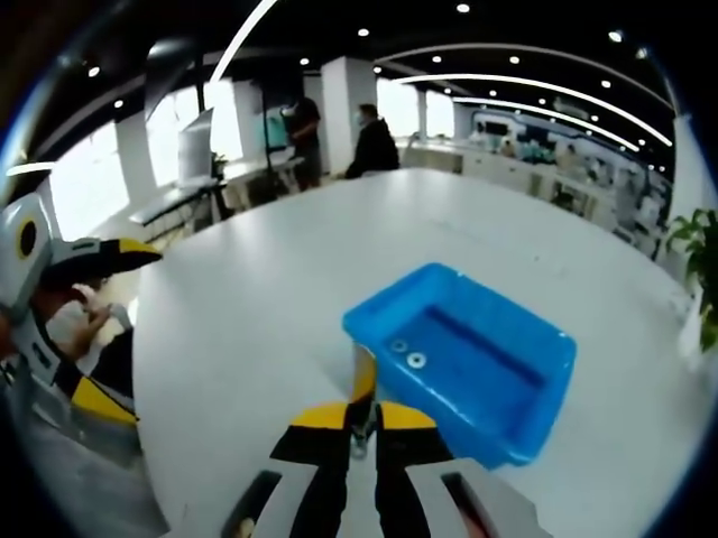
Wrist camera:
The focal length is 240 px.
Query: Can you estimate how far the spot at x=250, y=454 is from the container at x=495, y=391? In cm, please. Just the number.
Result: 20.9
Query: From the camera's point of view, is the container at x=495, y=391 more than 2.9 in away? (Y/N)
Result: Y
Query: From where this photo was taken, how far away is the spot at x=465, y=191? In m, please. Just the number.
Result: 0.675
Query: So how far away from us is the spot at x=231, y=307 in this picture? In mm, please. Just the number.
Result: 280
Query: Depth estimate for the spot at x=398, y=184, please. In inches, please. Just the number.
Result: 29.3
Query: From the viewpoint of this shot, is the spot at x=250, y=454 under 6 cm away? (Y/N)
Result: N
